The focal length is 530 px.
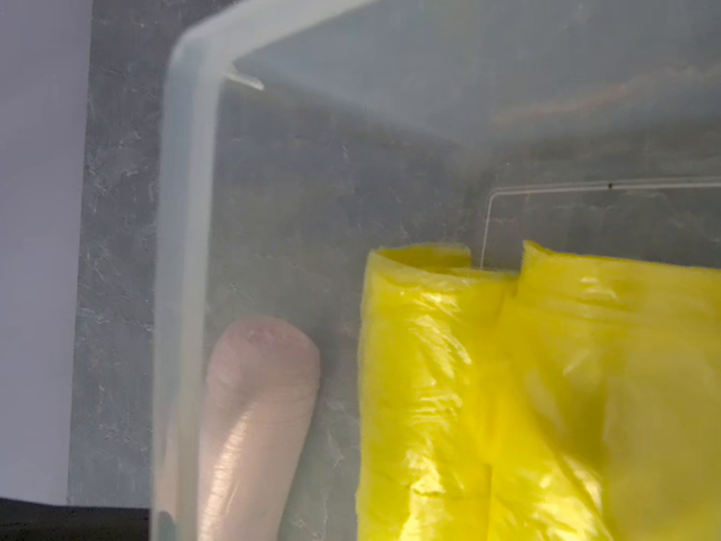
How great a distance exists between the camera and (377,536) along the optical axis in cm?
13.9

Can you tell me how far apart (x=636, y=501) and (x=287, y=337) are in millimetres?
166

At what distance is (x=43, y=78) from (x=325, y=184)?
349mm

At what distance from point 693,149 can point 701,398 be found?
2.62 inches

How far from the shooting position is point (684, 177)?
0.128 meters

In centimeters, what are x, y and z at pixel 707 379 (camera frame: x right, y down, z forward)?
(6.7, 1.9, 9.1)

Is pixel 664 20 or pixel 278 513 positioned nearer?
pixel 664 20

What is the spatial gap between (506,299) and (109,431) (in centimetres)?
41.4

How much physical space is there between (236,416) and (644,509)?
15.6 cm

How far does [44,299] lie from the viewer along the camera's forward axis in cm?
51.9

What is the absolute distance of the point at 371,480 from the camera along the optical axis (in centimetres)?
14.3

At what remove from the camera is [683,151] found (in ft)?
0.422

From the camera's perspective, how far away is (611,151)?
5.64 inches

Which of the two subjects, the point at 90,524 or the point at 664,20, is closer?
the point at 664,20

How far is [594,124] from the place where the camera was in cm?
14.7

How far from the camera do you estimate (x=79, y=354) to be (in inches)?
19.91

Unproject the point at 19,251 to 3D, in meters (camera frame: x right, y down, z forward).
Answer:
(-0.277, -0.011, 0.503)

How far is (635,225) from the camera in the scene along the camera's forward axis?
137mm

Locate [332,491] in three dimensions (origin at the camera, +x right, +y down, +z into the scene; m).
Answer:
(-0.011, 0.093, 0.237)

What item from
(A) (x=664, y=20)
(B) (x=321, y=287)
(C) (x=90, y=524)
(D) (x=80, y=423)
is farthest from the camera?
(D) (x=80, y=423)

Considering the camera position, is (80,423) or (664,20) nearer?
(664,20)

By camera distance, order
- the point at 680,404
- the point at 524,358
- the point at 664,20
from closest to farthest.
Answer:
the point at 680,404 < the point at 524,358 < the point at 664,20

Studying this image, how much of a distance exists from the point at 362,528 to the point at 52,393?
0.480m
